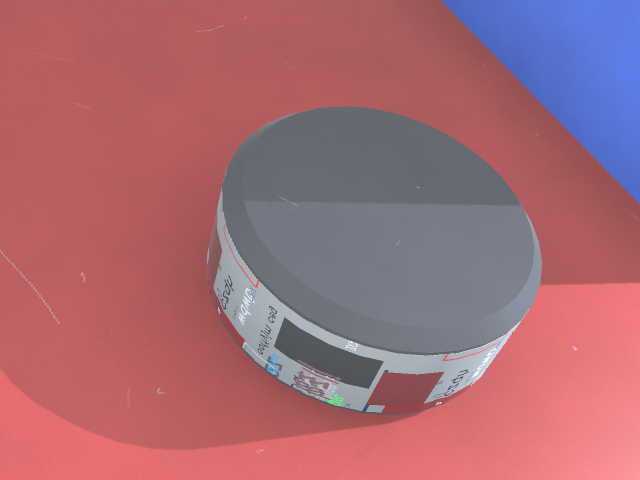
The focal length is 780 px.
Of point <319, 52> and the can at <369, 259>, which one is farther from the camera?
Of the can at <369, 259> and point <319, 52>, the one with the larger depth is point <319, 52>.

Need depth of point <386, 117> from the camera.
The distance from the camera to point <386, 117> is 222 millimetres.

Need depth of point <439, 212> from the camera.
Point <439, 212> sits 200 millimetres from the camera.

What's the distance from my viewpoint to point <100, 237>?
The estimated depth of point <100, 237> from the camera is 212 millimetres.

